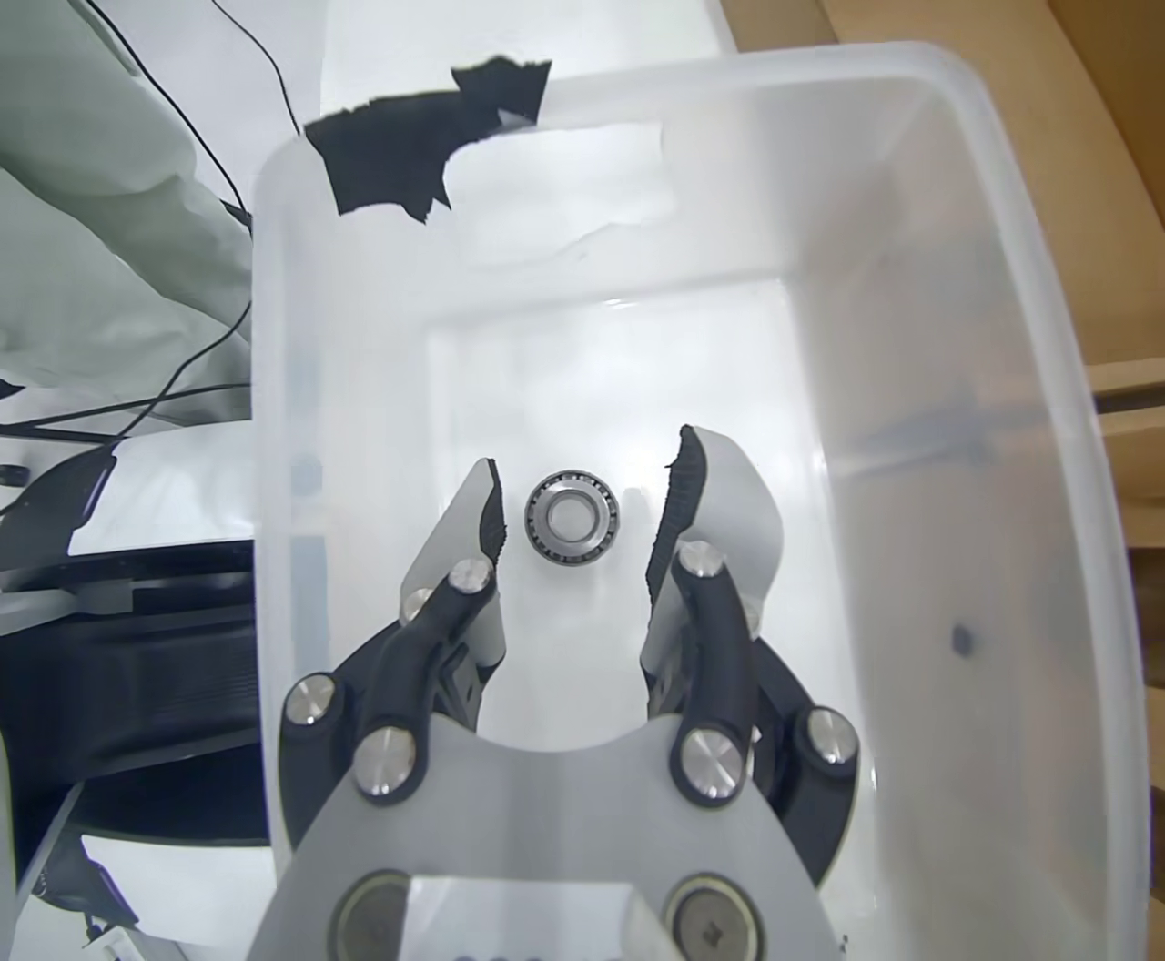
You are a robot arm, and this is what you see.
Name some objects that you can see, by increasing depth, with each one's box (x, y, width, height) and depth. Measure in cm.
1. black tape: [305, 57, 246, 166]; 11.6 cm
2. clear plastic bin: [255, 45, 893, 916]; 16.3 cm
3. metal roller bearing: [525, 470, 94, 96]; 17.4 cm

